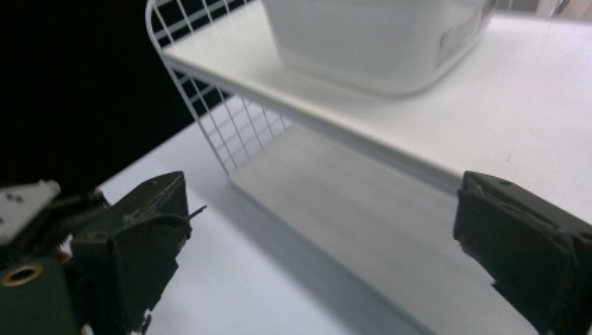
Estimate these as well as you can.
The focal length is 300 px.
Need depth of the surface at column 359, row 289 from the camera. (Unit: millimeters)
Around 300 millimeters.

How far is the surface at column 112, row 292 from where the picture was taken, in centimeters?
About 6.3 centimeters from the camera.

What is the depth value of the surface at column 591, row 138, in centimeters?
Maybe 13.1 centimeters.

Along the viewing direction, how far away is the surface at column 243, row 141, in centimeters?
That's 50.1 centimeters.

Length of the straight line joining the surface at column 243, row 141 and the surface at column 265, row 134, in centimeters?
Approximately 3.9 centimeters.

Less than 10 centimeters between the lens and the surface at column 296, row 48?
No

